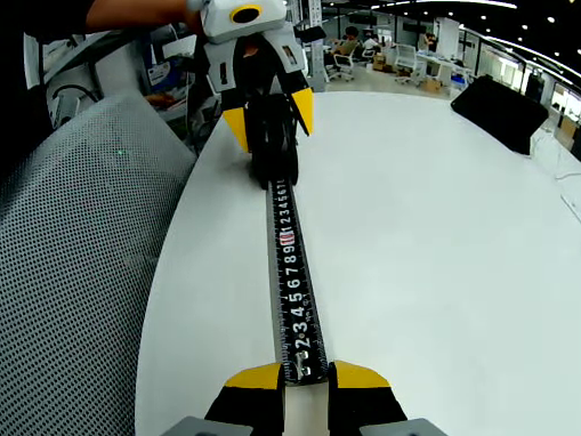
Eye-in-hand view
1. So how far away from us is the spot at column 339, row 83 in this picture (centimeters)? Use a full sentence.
The spot at column 339, row 83 appears at a camera distance of 302.7 centimeters.
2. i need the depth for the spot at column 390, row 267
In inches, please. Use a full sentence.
The distance between the lens and the spot at column 390, row 267 is 6.5 inches.
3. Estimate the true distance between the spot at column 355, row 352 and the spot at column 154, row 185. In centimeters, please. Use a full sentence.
A string stretched from the spot at column 355, row 352 to the spot at column 154, row 185 would measure 26.8 centimeters.
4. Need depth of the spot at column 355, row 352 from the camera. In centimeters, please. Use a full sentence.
The camera sees the spot at column 355, row 352 at a depth of 12.4 centimeters.
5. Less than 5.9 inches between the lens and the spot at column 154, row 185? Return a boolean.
False
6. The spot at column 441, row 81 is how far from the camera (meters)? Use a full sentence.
Looking through the camera, the spot at column 441, row 81 is about 2.878 meters away.
